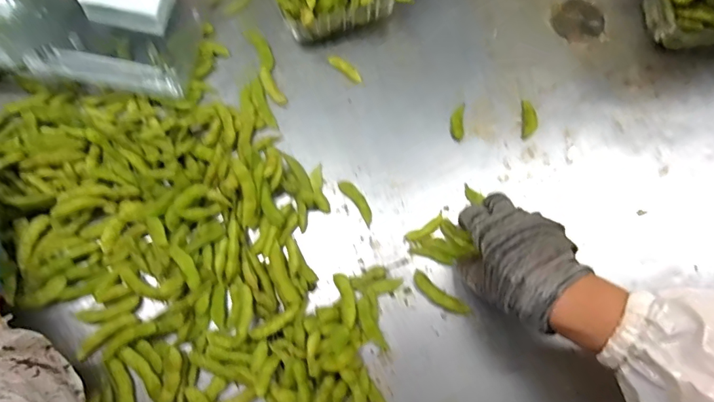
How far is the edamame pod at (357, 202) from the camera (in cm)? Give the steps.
Edges: (339, 181), (371, 223)
True size ~ 5.3 cm
Size in the image = sqrt((371 - 339)**2 + (223 - 181)**2) = 53 px
Focal length ~ 470 px
Depth = focal length * true size / size in the image = 470 * 5.3 / 53 = 47.0 cm
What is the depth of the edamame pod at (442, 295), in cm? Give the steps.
Edges: (413, 273), (468, 314)
True size ~ 6.3 cm
Size in the image = sqrt((468 - 413)**2 + (314 - 273)**2) = 69 px
Depth = focal length * true size / size in the image = 470 * 6.3 / 69 = 42.9 cm
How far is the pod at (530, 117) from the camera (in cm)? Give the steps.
Edges: (525, 99), (525, 139)
True size ~ 4.1 cm
Size in the image = 139 - 99 = 40 px
Depth = focal length * true size / size in the image = 470 * 4.1 / 40 = 48.2 cm
